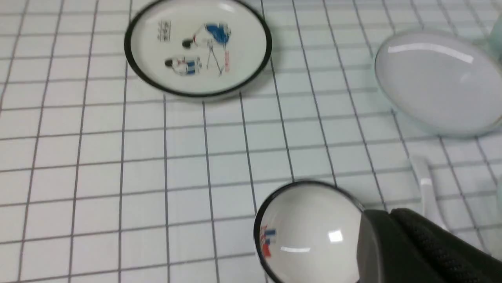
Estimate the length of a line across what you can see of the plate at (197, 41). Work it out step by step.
True span ≈ 18.4 cm
Edges: (124, 49), (271, 49)
Apparent span = 271 − 124 = 147 px
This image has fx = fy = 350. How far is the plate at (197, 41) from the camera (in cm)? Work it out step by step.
Depth = focal length × true span ÷ apparent span = 350 × 18.4 ÷ 147 = 43.8 cm
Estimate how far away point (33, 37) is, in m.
0.47
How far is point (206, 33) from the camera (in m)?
0.49
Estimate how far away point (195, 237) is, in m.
0.37
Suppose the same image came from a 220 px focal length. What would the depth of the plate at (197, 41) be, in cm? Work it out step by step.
Depth = focal length × true span ÷ apparent span = 220 × 18.4 ÷ 147 = 27.5 cm
